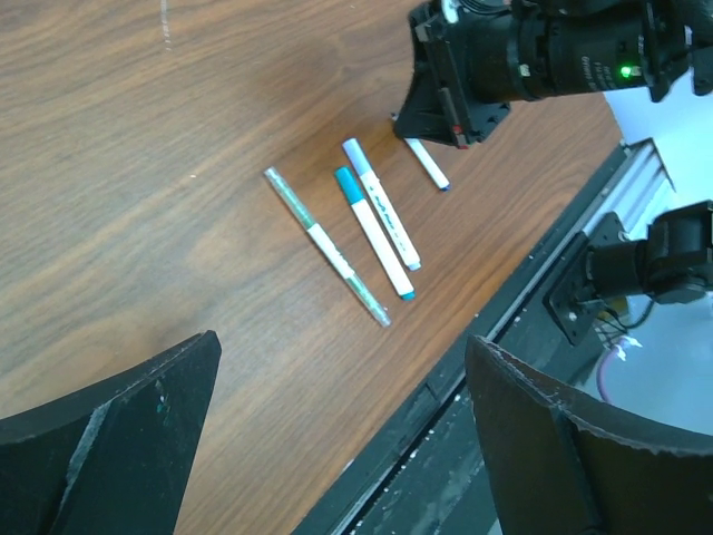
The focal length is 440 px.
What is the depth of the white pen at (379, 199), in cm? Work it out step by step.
True size ≈ 12.2 cm
Opposite edges: (349, 141), (416, 269)
Size in the image = √((416 - 349)² + (269 - 141)²) = 144 px
Distance from the camera = focal length × true size / size in the image = 440 × 12.2 / 144 = 37.3 cm
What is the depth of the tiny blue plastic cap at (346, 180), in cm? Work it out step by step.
True size ≈ 2.9 cm
Opposite edges: (340, 169), (357, 200)
Size in the image = √((357 - 340)² + (200 - 169)²) = 35 px
Distance from the camera = focal length × true size / size in the image = 440 × 2.9 / 35 = 36.5 cm
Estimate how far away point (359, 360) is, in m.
0.344
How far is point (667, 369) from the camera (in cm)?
60.4
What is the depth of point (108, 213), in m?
0.264
